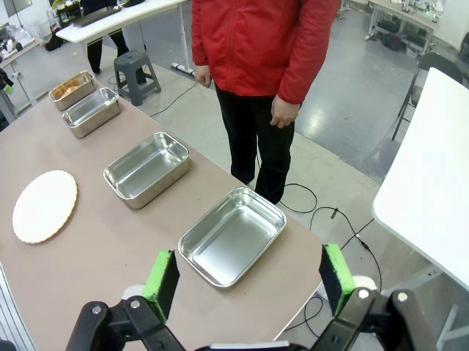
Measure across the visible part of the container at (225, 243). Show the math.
True size ≈ 18.7 cm
Edges: (197, 271), (265, 199)
Size in the image = √((265 − 197)² + (271 − 199)²) = 99 px
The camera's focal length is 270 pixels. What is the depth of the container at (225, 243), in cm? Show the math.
Depth = focal length × true size / size in the image = 270 × 18.7 / 99 = 51.0 cm
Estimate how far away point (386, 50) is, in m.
2.998
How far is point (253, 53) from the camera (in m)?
0.702
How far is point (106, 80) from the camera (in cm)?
257.5
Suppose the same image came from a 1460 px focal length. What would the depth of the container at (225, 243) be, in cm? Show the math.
Depth = focal length × true size / size in the image = 1460 × 18.7 / 99 = 275.8 cm
